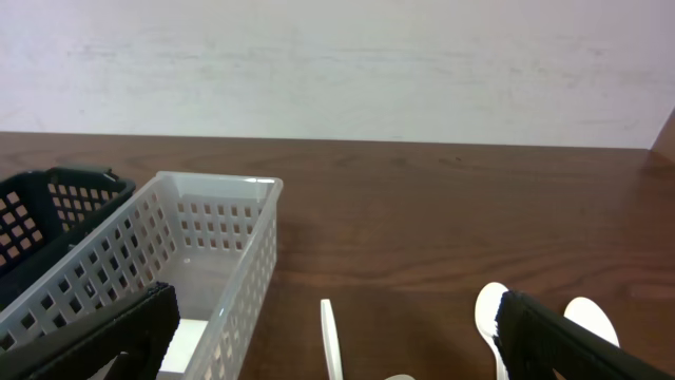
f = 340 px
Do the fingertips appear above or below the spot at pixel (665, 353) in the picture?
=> Above
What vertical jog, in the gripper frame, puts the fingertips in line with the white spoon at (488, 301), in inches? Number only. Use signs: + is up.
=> -5.8
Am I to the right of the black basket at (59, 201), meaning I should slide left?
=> Yep
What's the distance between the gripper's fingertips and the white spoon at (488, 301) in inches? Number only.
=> 10.2
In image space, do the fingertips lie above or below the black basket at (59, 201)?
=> Below
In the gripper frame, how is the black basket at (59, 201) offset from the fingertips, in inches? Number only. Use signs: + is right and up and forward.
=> -11.2, -3.3, 9.3
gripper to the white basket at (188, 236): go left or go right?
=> left
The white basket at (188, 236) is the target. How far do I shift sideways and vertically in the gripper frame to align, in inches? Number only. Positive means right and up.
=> -6.0, -4.7
